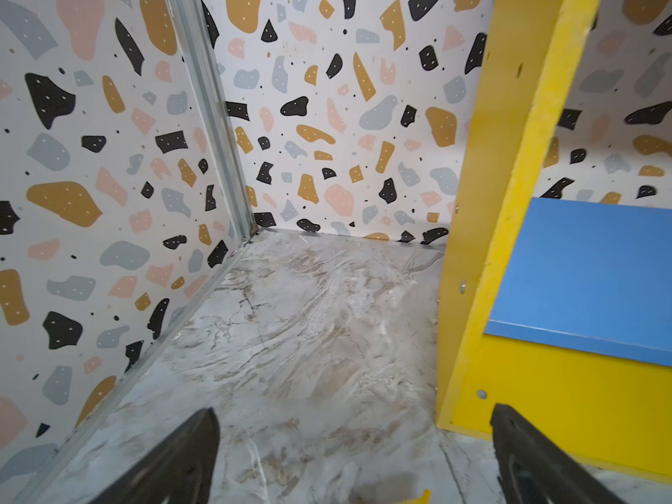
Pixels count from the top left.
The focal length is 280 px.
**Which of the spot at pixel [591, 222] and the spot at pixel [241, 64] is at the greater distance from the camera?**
spot at pixel [241, 64]

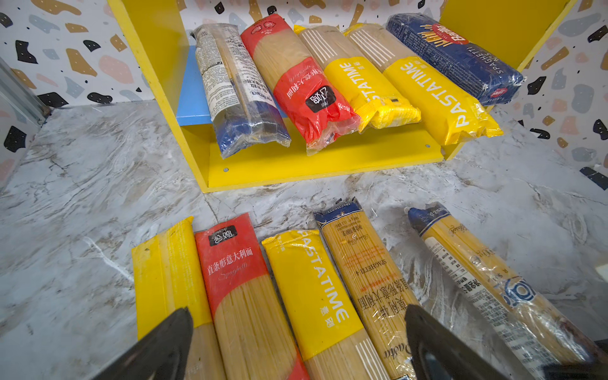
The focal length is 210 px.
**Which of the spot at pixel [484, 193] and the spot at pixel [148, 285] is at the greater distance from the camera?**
spot at pixel [484, 193]

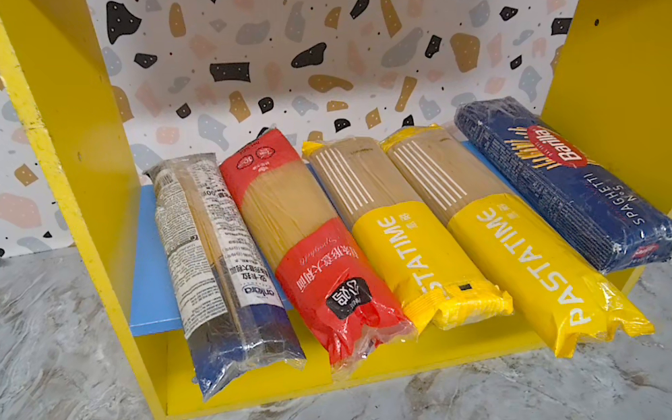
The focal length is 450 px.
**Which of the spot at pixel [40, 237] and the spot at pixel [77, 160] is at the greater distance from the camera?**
spot at pixel [40, 237]

